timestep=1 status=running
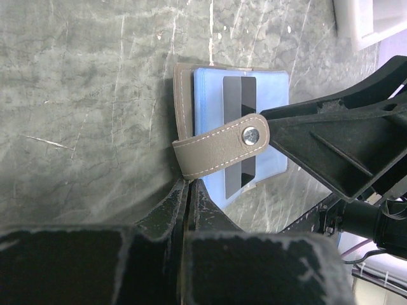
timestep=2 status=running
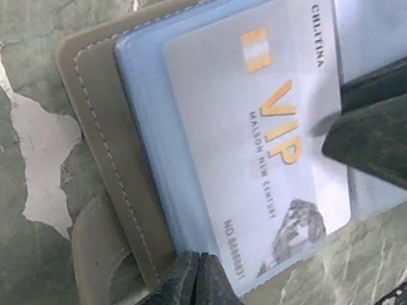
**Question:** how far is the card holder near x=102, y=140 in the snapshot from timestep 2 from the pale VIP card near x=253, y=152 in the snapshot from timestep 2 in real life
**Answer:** 4.5 cm

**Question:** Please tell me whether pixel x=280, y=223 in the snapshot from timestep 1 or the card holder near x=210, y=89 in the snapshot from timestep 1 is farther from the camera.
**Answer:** pixel x=280, y=223 in the snapshot from timestep 1

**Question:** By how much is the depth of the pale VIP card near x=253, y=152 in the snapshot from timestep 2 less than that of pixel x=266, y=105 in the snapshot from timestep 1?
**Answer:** 6.2 cm

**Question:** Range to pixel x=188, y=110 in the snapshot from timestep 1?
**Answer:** 14.6 cm

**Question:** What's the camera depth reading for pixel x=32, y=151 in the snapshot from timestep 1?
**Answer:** 10.2 cm

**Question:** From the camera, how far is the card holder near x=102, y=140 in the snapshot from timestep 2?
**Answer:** 12.9 cm

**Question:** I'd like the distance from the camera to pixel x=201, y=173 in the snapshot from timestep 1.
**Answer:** 14.6 cm

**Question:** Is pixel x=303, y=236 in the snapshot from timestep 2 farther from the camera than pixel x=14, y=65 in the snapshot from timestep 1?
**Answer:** yes

